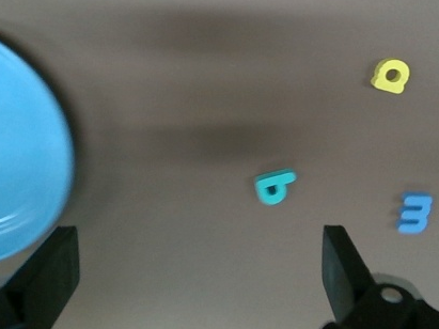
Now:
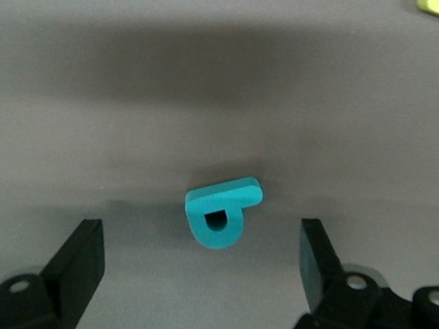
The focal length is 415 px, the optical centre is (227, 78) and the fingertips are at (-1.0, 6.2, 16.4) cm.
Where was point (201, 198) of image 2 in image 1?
[263, 179]
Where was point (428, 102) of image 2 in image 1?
[378, 130]
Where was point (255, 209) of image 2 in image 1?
[292, 183]
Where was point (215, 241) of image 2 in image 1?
[271, 200]
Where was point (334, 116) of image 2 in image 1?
[331, 137]
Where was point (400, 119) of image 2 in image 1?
[364, 138]
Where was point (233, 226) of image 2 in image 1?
[280, 193]
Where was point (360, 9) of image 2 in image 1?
[343, 85]
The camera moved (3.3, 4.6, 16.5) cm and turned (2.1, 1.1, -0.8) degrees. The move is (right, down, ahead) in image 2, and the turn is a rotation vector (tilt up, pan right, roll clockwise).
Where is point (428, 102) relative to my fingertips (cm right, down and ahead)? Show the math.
Match in image 1: (378, 130)
Lens distortion: small
Corrected for the turn = (378, 130) rotated by (-2.1, -1.1, 0.8) degrees = (369, 147)
Shift in x = 369 - 428 = -59 px
Pixels from centre = 369 - 227 = 142 px
Depth = (focal length * move right - pixels from centre * move ahead) / shift = (415 * 3.3 - 142 * 16.5) / (-59) = (1369.5 - 2343) / (-59) = -973.5 / (-59) = 16.5 cm
Right of the camera = (x - centre x) * depth / focal length = (428 - 227) * 16.5 / 415 = 8.0 cm
Down from the camera = (y - centre y) * depth / focal length = (102 - 78) * 16.5 / 415 = 1.0 cm
Offset = (right, down, depth) - fingertips = (8.0, 1.0, 16.5) - (-1.0, 6.2, 16.4) = (9.0, -5.2, 0.1) cm
Between the fingers? no
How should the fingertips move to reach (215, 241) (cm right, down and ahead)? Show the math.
Match in image 1: (271, 200)
Lens distortion: small
Corrected for the turn = (271, 200) rotated by (-2.1, -1.1, 0.8) degrees = (262, 217)
Shift in x = 262 - 215 = 47 px
Pixels from centre = 262 - 227 = 35 px
Depth = (focal length * move right - pixels from centre * move ahead) / shift = (415 * 3.3 - 35 * 16.5) / 47 = (1369.5 - 577.5) / 47 = 792 / 47 = 16.9 cm
Right of the camera = (x - centre x) * depth / focal length = (215 - 227) * 16.9 / 415 = -0.5 cm
Down from the camera = (y - centre y) * depth / focal length = (241 - 78) * 16.9 / 415 = 6.6 cm
Offset = (right, down, depth) - fingertips = (-0.5, 6.6, 16.9) - (-1.0, 6.2, 16.4) = (0.5, 0.4, 0.5) cm
Between the fingers? yes
